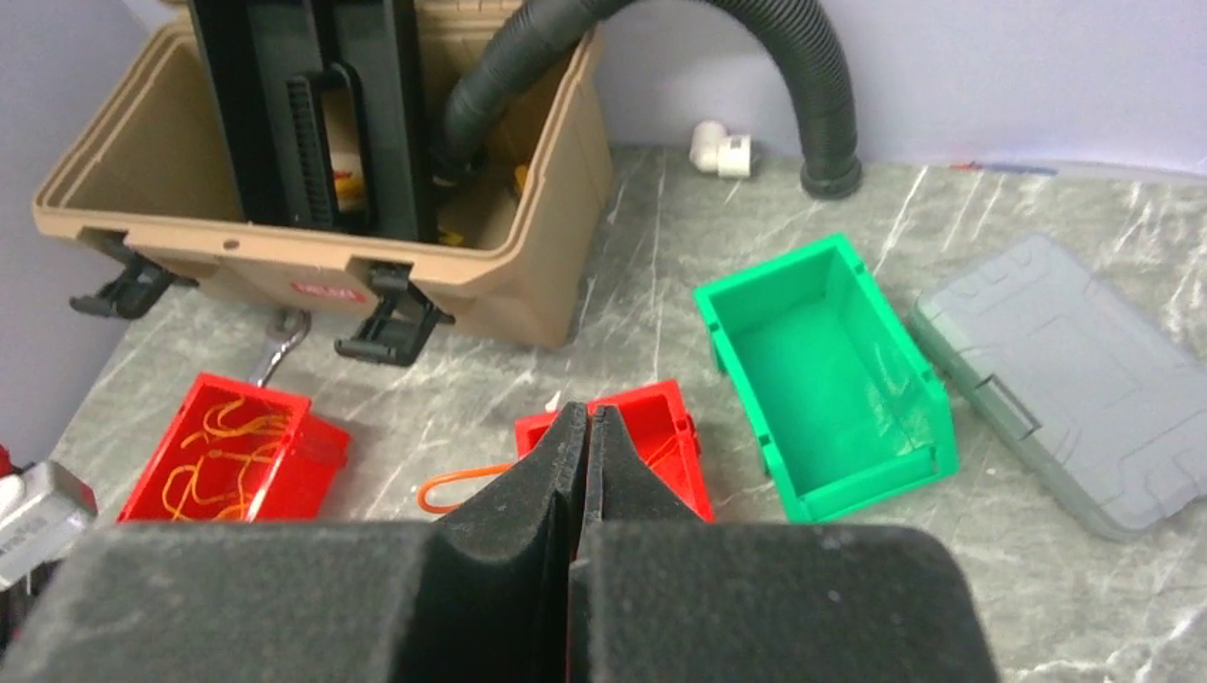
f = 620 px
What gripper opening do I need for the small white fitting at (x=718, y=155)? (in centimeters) 5.7 cm
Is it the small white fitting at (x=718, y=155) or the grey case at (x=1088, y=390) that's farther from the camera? the small white fitting
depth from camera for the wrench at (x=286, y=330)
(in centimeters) 61.6 cm
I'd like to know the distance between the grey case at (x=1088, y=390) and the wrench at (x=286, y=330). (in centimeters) 67.6 cm
